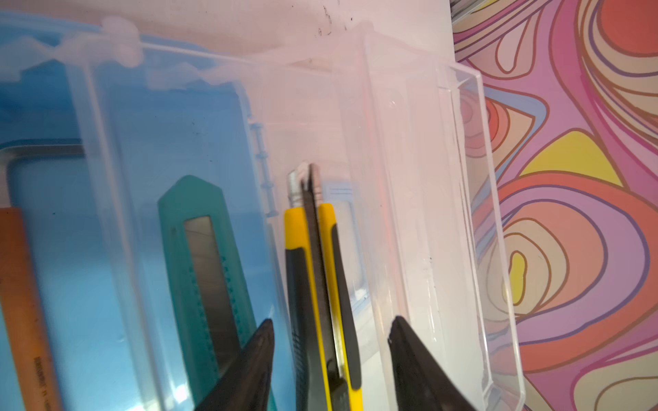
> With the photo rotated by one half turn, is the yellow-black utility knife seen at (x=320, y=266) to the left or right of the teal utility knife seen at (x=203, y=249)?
left
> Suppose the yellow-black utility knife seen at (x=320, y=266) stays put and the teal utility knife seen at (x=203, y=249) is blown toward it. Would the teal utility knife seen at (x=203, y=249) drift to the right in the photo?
yes
